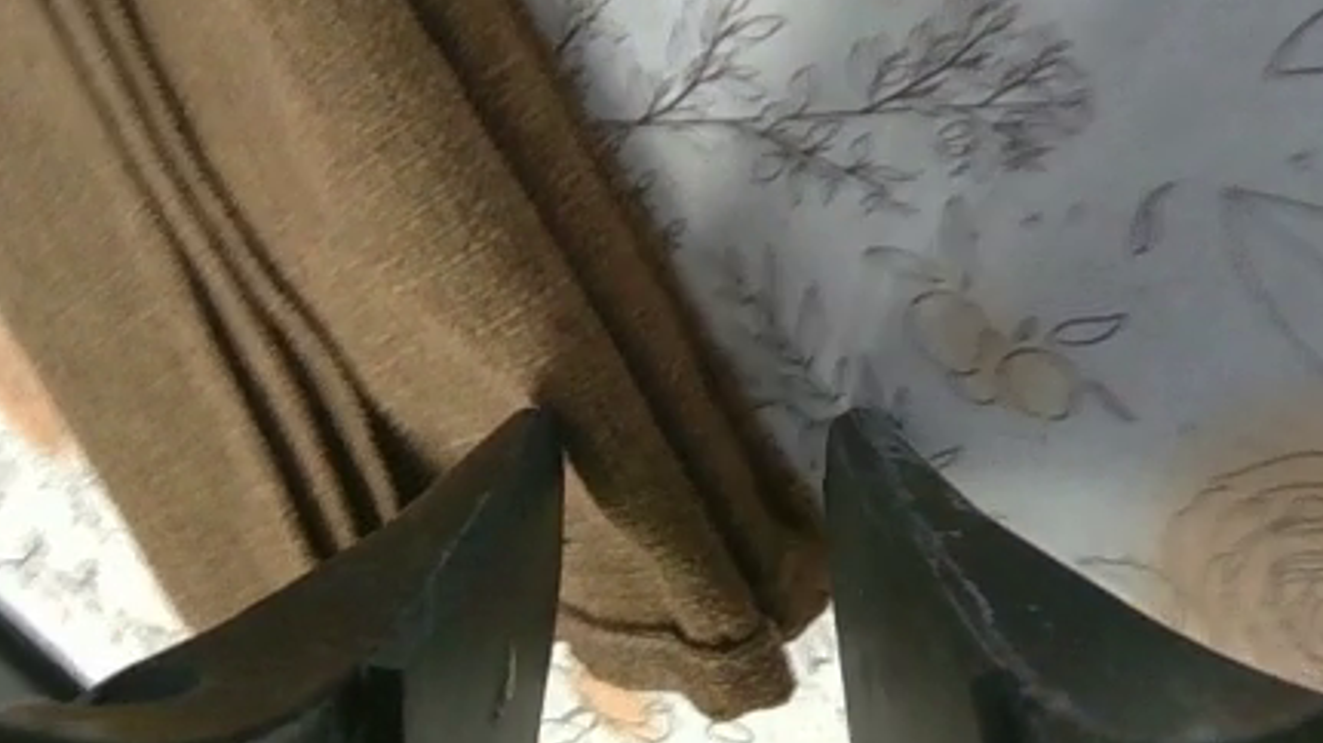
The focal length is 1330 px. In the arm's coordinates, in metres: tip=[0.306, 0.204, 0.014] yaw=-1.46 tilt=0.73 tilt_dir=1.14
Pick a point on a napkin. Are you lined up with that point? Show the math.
Napkin: pixel (155, 105)
Spot straight below the gripper: (714, 419)
Gap right in the picture ≈ -0.099 m
Gap up in the picture ≈ 0.016 m
Picture right, in the arm's axes = (cos(yaw), sin(yaw)) = (cos(-1.46), sin(-1.46)) = (0.111, -0.994)
Picture up, in the arm's axes = (-sin(yaw), cos(yaw)) = (0.994, 0.111)
Move = gap right * picture right + gap up * picture up = -0.099 * (0.111, -0.994) + 0.016 * (0.994, 0.111) = (0.005, 0.100) m
Goal = tip + move = (0.306, 0.204) + (0.005, 0.100) = (0.311, 0.304) m
Distance to move = sqrt(0.005^2 + 0.100^2) = 0.100 m
Lined up (within 0.02 m)? 0.100 >= 0.02, so no
